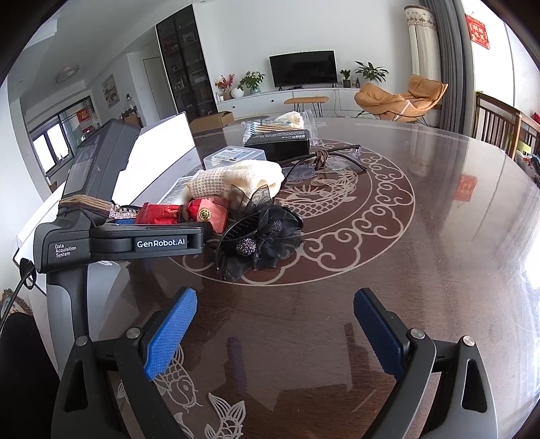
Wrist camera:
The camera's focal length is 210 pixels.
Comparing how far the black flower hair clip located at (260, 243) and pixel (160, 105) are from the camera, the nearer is the black flower hair clip located at (260, 243).
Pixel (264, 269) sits 6.8 inches from the camera.
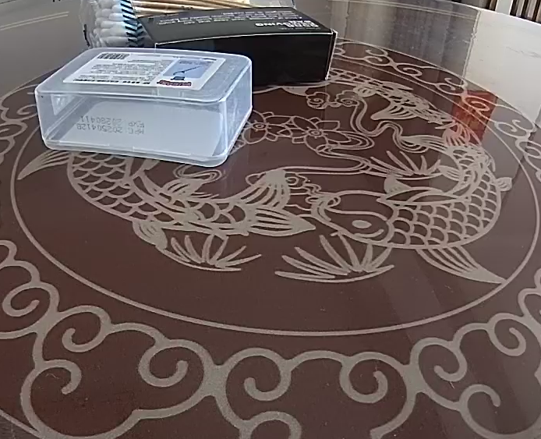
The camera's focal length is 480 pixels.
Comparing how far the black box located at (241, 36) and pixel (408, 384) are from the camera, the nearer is pixel (408, 384).
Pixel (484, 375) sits 5.4 inches from the camera.
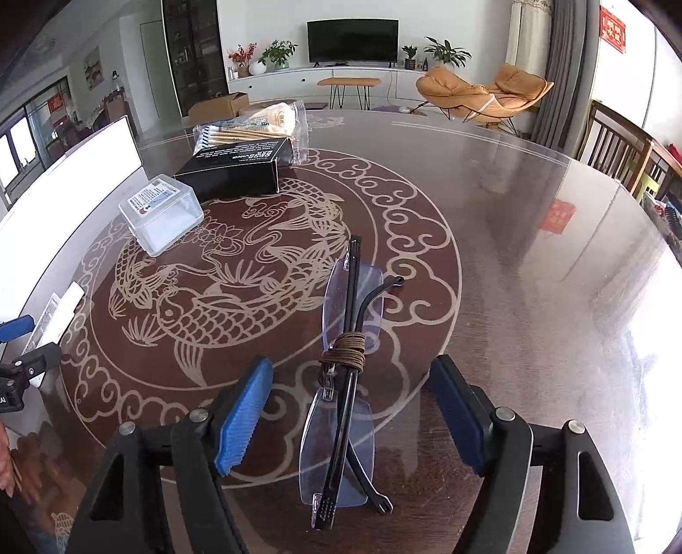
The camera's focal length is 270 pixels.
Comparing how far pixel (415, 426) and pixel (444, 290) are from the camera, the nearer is pixel (415, 426).
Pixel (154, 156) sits 14.4 inches from the camera.
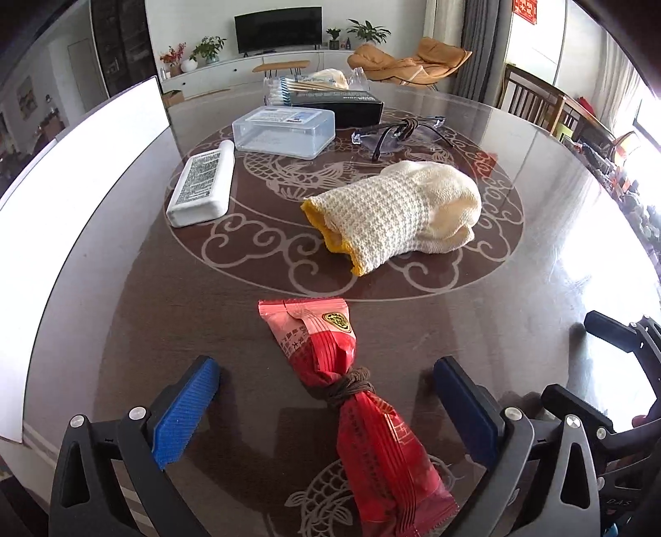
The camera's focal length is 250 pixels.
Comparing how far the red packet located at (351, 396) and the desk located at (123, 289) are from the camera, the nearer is the red packet.
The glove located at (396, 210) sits 4.8 inches from the camera.
